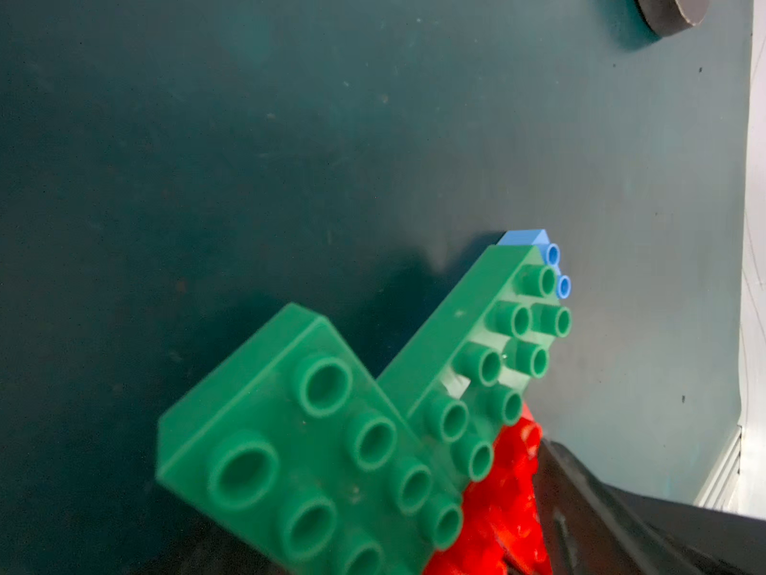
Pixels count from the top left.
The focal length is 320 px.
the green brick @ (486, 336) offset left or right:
right: 2cm
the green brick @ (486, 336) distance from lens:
9cm
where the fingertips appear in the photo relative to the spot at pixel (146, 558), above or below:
above
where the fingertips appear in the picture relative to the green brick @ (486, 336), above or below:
below
